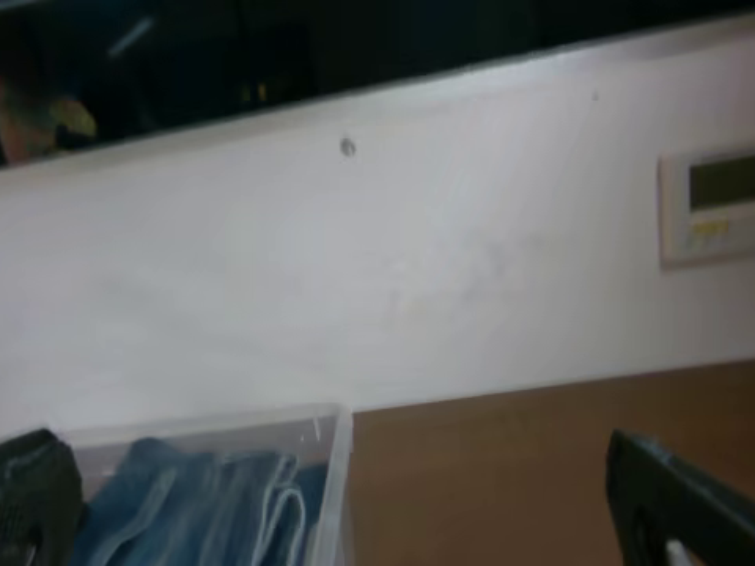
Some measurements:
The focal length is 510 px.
Prompt: How far ahead, along the approach direction, is the garment @ [205, 510] from the gripper fingers? Write numbers in words.
Response: Eighteen centimetres

Prompt: With depth held fixed, what translation aligns the gripper with the garment @ [205, 510]? Write numbers in words.
Response: Left: eight centimetres and down: twenty-one centimetres

